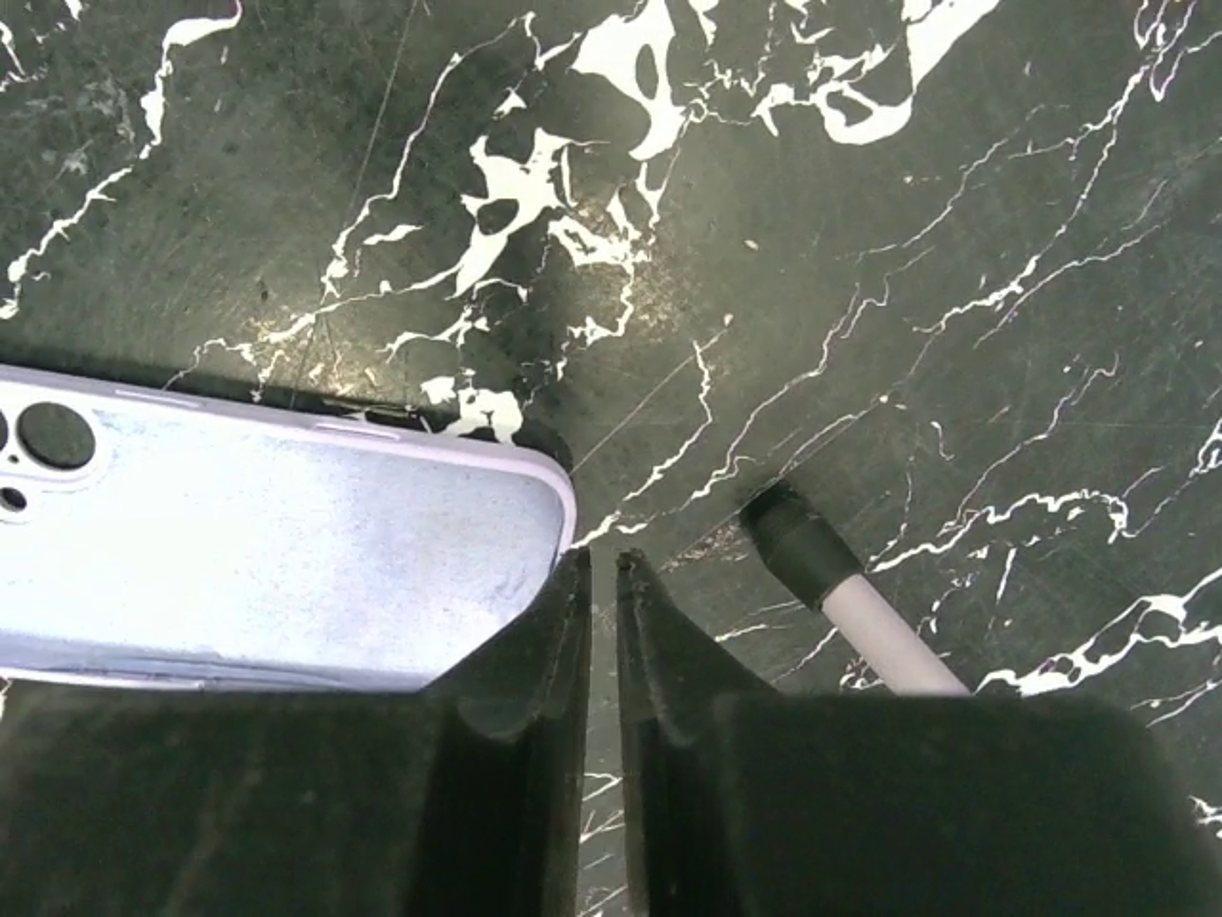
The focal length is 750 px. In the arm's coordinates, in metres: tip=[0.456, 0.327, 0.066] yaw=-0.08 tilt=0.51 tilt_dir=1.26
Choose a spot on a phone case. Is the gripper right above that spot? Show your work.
Phone case: pixel (231, 545)
Where the gripper would land: (584, 483)
Offset right in the picture ≈ -0.087 m
Offset up in the picture ≈ -0.012 m
Picture right, in the arm's axes = (cos(yaw), sin(yaw)) = (cos(-0.08), sin(-0.08)) = (0.997, -0.080)
Picture up, in the arm's axes = (-sin(yaw), cos(yaw)) = (0.080, 0.997)
Move = offset right × picture right + offset up × picture up = -0.087 × (0.997, -0.080) + (-0.012) × (0.080, 0.997) = (-0.088, -0.005) m
Goal = tip + move = (0.456, 0.327) + (-0.088, -0.005) = (0.368, 0.322) m
Distance to move = √((-0.088)² + (-0.005)²) = 0.088 m
Lined up (within 0.02 m)? 0.088 ≥ 0.02, so no
